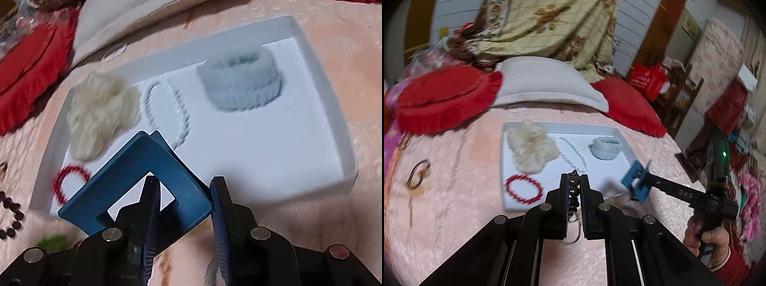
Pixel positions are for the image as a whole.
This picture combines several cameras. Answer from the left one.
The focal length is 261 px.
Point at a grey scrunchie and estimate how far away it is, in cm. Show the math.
Location: (240, 82)
Endpoints: (233, 53), (250, 109)
Size in pixels = √((250 - 233)² + (109 - 53)²) = 59 px
Physical size ≈ 5.7 cm
Distance from the camera = focal length · physical size / size in pixels = 261 · 5.7 / 59 = 25.2 cm
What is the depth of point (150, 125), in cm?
29.9
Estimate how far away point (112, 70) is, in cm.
35.7
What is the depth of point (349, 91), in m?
0.213
